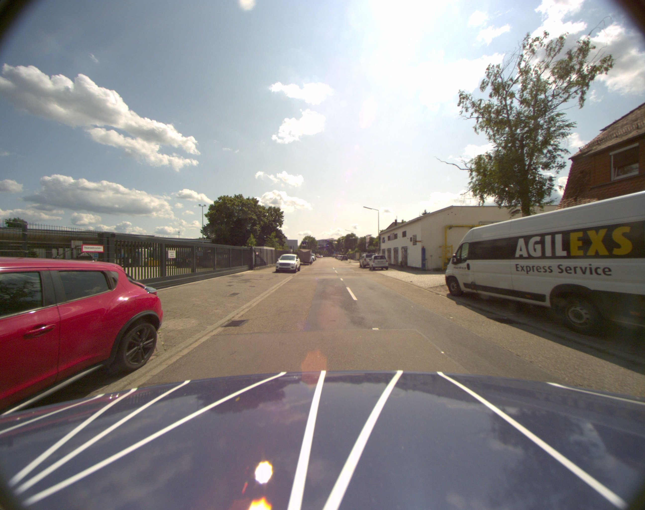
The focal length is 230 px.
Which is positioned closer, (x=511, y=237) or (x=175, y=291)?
(x=511, y=237)

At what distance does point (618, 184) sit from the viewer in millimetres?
10038

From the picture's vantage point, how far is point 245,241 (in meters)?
43.8

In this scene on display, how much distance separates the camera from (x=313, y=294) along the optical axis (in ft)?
31.3

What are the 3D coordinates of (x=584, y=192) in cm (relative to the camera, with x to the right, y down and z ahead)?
(1312, -329, 1139)

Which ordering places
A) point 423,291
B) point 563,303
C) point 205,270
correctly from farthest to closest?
point 205,270, point 423,291, point 563,303

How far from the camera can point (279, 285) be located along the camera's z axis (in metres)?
12.8

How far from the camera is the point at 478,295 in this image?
7.07 meters

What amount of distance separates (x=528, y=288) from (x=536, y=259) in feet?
2.45

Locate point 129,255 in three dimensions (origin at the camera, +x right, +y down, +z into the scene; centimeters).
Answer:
(-689, -7, 803)

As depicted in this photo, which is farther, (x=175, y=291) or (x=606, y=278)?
(x=175, y=291)

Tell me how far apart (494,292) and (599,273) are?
2537 millimetres

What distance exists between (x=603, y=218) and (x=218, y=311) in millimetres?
8868

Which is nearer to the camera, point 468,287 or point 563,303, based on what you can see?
point 563,303

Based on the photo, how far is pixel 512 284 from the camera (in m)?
5.77

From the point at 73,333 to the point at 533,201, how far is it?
14212mm

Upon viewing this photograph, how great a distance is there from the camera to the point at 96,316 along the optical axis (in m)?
2.69

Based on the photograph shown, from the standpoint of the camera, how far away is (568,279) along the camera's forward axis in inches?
173

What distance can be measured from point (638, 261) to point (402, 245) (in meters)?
22.3

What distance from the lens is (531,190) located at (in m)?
9.24

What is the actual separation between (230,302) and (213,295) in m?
1.48

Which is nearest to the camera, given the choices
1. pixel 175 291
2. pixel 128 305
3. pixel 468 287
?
pixel 128 305

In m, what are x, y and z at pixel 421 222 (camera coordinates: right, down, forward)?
(8.72, -3.12, 20.31)
